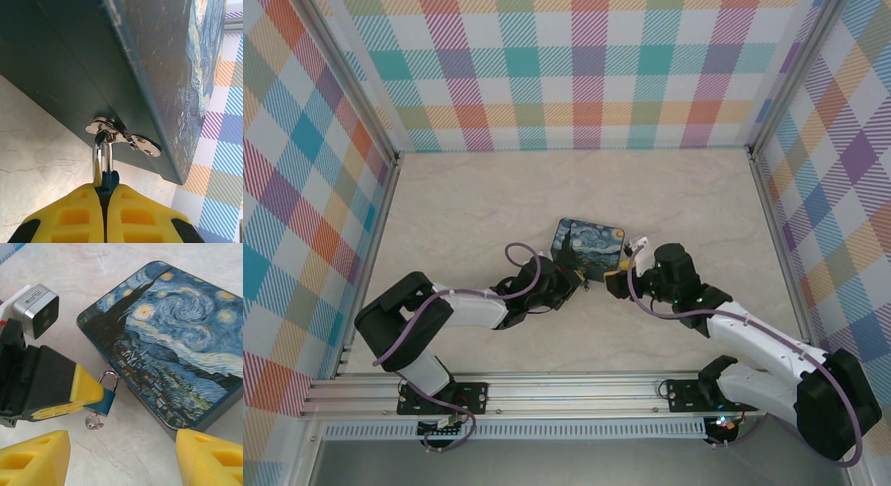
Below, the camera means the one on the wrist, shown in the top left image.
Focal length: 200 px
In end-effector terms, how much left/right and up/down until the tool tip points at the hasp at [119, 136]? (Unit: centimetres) 0.7 to the right, 2.4 up
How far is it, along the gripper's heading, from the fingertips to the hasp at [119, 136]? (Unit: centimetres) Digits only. 1.4
